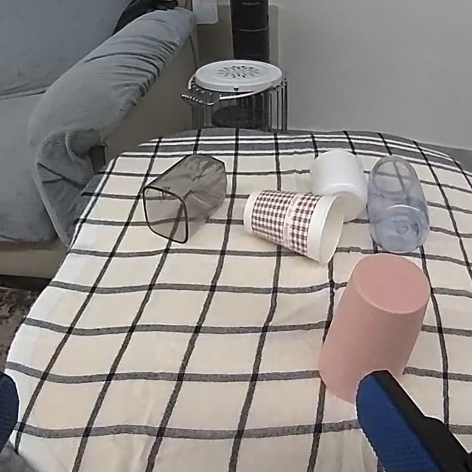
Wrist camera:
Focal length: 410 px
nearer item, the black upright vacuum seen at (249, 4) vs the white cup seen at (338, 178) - The white cup.
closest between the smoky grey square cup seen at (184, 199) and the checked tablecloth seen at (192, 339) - The checked tablecloth.
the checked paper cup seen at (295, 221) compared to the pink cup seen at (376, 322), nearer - The pink cup.
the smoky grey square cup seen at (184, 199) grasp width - 73 mm.
